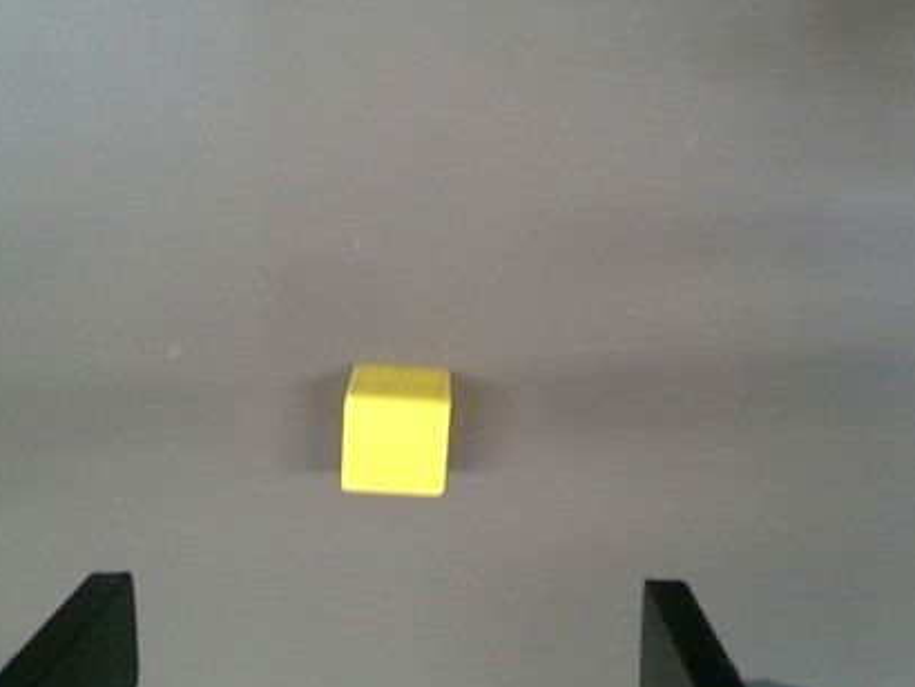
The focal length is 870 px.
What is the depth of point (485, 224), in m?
0.43
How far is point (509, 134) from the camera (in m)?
0.42
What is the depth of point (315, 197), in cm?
42.9
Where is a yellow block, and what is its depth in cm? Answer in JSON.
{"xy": [396, 404], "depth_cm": 40.4}
